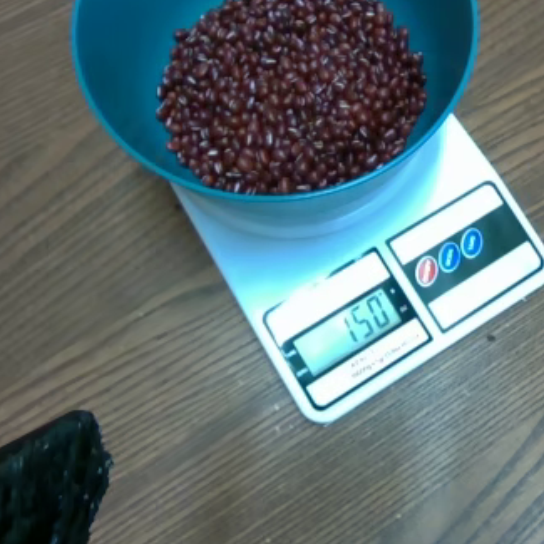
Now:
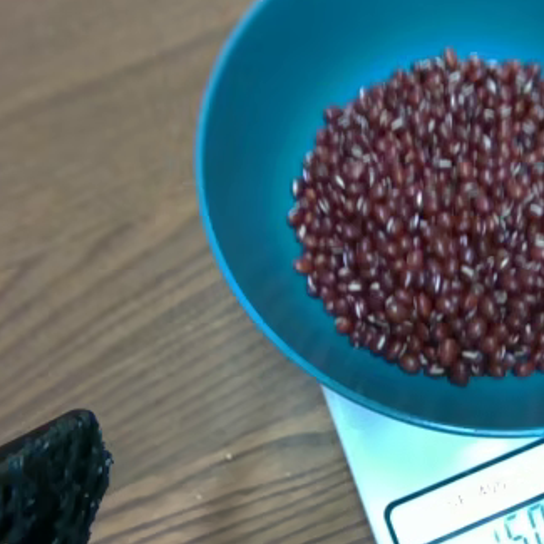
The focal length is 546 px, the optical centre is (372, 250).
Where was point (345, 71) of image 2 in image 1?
[185, 0]
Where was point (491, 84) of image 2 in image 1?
[299, 1]
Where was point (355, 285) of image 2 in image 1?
[213, 151]
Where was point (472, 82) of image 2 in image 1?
[285, 1]
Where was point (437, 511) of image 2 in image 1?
[302, 312]
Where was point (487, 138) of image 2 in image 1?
[301, 40]
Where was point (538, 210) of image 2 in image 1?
[341, 85]
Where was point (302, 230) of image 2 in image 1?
[168, 121]
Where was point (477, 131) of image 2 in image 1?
[293, 36]
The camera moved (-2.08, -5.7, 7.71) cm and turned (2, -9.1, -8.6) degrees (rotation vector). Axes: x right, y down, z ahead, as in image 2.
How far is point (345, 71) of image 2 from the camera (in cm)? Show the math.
In image 1: (185, 0)
Lens distortion: small
Without the rotation = (185, 0) rotated by (-2, 9.1, 8.6) degrees = (315, 13)
Disparity in y = 13 - 71 = -58 px
Pixels from centre = 13 - 250 = -237 px
Depth = (focal length * move down - pixels from centre * move ahead) / disparity = (546 * (-5.7) - (-237) * 7.71) / (-58) = (-3112.2 - (-1827.27)) / (-58) = -1284.93 / (-58) = 22.2 cm
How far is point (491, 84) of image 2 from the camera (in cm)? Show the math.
In image 1: (299, 1)
Lens distortion: small
Without the rotation = (299, 1) rotated by (-2, 9.1, 8.6) degrees = (422, 23)
Disparity in x = 422 - 491 = -69 px
Pixels from centre = 422 - 372 = 50 px
Depth = (focal length * move right - pixels from centre * move ahead) / disparity = (546 * (-2.08) - 50 * 7.71) / (-69) = (-1135.68 - 385.5) / (-69) = -1521.18 / (-69) = 22.0 cm
